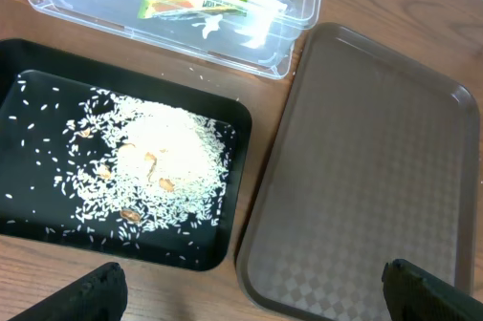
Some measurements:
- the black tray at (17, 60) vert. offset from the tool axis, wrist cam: 3.1cm up
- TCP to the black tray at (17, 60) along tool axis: 27.4cm
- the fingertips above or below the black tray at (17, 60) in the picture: below
